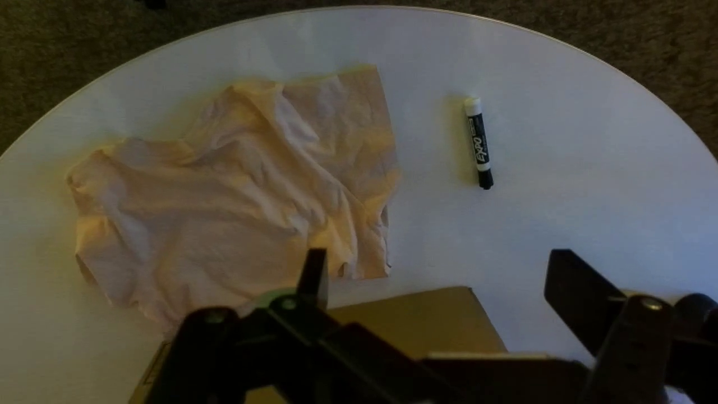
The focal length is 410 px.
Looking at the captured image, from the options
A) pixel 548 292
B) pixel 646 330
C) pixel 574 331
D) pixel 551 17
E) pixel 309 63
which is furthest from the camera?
pixel 551 17

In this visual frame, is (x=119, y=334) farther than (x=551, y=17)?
No

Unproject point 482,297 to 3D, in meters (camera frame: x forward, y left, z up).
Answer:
(0.624, -0.185, -0.142)

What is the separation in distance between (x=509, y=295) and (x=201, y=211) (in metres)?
0.460

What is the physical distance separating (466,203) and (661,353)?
0.482 m

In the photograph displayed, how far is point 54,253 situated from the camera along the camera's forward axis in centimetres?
54.6

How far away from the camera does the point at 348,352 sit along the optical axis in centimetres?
8.8

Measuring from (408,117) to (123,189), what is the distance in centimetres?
36.5

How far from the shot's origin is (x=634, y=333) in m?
0.095

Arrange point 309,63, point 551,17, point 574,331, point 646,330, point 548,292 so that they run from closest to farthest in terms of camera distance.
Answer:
point 646,330 → point 574,331 → point 548,292 → point 309,63 → point 551,17

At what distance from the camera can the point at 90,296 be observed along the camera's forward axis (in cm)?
57.5

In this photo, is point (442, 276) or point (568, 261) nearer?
point (568, 261)

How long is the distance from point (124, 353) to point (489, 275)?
1.822 feet

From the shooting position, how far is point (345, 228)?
553 millimetres

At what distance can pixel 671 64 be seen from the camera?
1149 millimetres

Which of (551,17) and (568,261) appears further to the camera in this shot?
(551,17)

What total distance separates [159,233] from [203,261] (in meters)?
0.067

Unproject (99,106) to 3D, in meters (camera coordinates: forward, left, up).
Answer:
(0.481, 0.306, 0.114)

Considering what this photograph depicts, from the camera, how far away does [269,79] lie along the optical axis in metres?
0.482

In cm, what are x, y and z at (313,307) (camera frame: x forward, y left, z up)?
(11.5, 1.3, -2.9)

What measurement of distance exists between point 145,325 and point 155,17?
88.4cm

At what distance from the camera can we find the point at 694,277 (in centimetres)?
63.3

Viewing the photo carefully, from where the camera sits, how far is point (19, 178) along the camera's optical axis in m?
0.506
